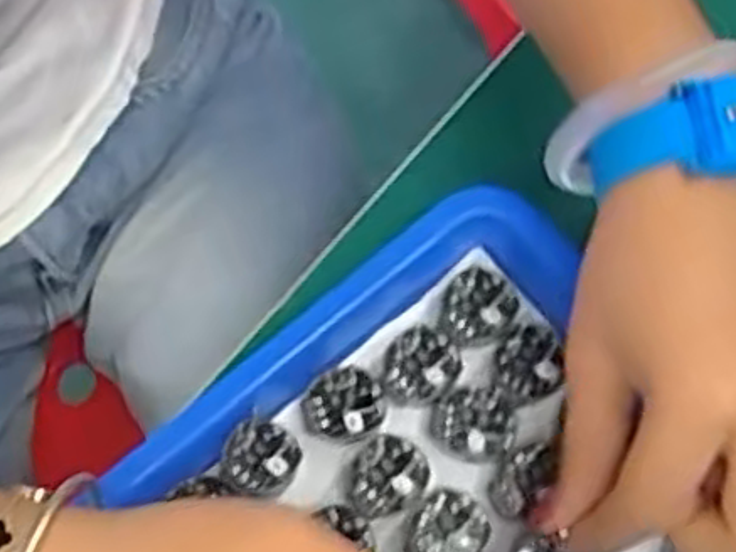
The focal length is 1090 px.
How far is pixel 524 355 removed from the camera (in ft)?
1.256

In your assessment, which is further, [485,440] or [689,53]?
[485,440]

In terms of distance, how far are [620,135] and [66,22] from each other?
227 millimetres

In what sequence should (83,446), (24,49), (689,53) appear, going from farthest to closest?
1. (83,446)
2. (24,49)
3. (689,53)

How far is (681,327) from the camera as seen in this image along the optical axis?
0.986 ft

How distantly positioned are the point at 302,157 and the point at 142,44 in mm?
95

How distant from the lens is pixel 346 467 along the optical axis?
375 mm

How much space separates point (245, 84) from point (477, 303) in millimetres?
187

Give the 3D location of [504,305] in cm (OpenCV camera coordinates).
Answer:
(4.8, 1.0, 39.2)

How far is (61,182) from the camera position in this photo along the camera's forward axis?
0.451m

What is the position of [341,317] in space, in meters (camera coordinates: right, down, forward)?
(-0.010, 0.015, 0.393)

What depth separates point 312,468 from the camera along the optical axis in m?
0.373

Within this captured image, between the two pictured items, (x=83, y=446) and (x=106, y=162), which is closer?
(x=106, y=162)

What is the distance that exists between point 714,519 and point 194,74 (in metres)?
0.307

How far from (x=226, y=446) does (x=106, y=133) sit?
16.8cm

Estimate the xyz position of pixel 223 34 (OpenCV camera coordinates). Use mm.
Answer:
(-69, -116, 517)

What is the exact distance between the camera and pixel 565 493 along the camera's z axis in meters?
0.332

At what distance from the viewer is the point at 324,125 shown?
541 mm

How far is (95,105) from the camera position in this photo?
1.482ft

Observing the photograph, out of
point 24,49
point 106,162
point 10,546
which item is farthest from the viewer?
point 106,162

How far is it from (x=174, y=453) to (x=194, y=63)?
0.206m

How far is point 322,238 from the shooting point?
19.99 inches

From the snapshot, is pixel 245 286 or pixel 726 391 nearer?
pixel 726 391
